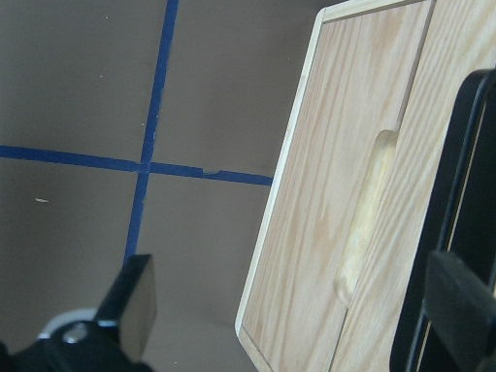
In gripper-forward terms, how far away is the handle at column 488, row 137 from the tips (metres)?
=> 0.08 m
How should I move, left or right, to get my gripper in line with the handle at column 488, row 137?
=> Right
